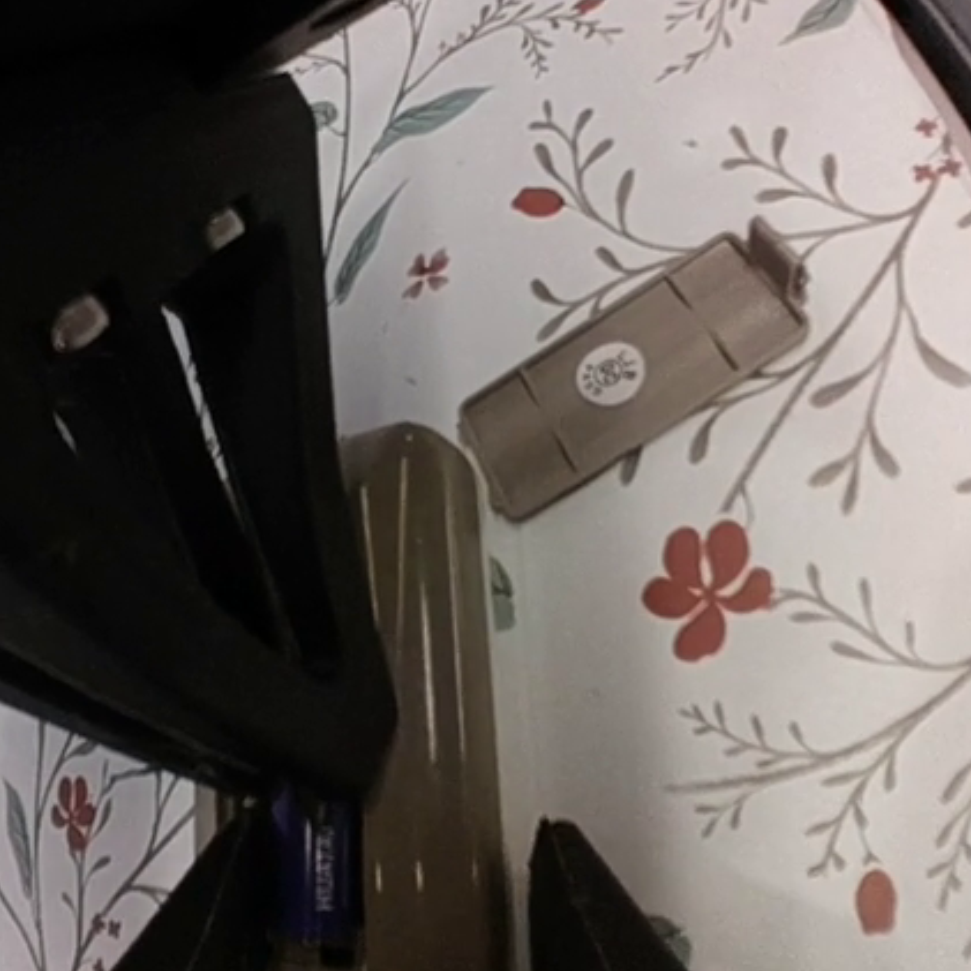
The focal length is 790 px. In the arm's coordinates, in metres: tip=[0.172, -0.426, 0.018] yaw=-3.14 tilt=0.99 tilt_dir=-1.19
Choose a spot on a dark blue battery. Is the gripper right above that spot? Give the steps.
Dark blue battery: pixel (317, 833)
Going straight down, the gripper lands at: (398, 855)
Error right in the picture ≈ -0.004 m
Error up in the picture ≈ 0.003 m
Picture right, in the arm's axes = (cos(yaw), sin(yaw)) = (cos(-3.14), sin(-3.14)) = (-1.000, -0.002)
Picture up, in the arm's axes = (-sin(yaw), cos(yaw)) = (0.002, -1.000)
Move = error right × picture right + error up × picture up = -0.004 × (-1.000, -0.002) + 0.003 × (0.002, -1.000) = (0.004, -0.003) m
New position = tip + move = (0.172, -0.426) + (0.004, -0.003) = (0.176, -0.429) m
Distance to move = √(0.004² + (-0.003)²) = 0.005 m
Lined up (within 0.02 m)? 0.005 < 0.02, so yes
